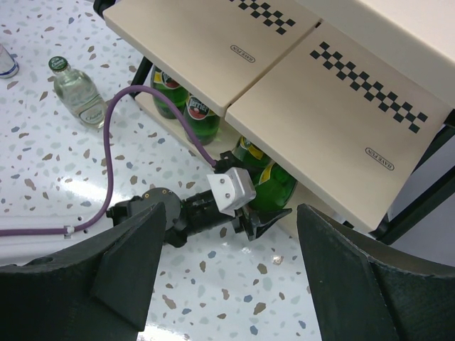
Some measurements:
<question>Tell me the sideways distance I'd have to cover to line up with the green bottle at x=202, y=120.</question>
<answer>Left by 5.0 cm</answer>
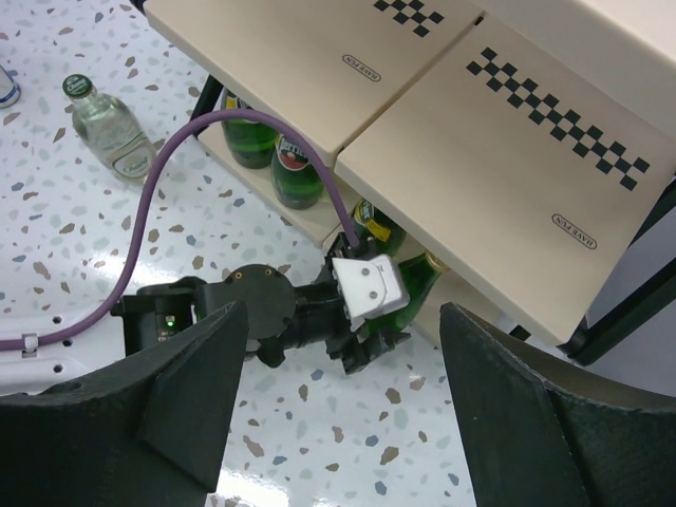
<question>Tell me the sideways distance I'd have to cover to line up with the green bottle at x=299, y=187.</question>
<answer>Left by 5.4 cm</answer>
